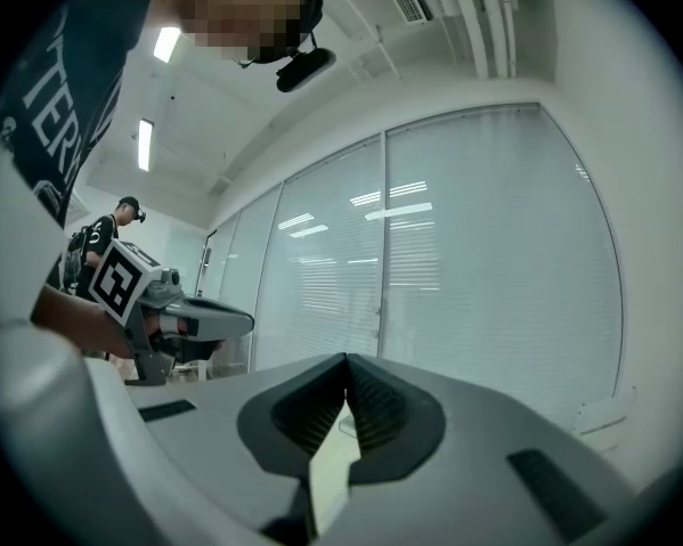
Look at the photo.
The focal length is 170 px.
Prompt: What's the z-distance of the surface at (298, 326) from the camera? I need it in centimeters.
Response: Roughly 105.6 centimeters from the viewpoint.

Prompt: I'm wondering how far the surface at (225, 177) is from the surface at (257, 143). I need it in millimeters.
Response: That's roughly 1246 millimeters.

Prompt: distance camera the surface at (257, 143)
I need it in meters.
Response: The camera is 2.147 meters from the surface at (257, 143).

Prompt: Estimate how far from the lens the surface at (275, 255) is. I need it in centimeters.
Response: That's 137.6 centimeters.

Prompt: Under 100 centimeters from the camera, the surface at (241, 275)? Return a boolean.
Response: False

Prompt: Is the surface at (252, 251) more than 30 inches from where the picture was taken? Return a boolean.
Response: True

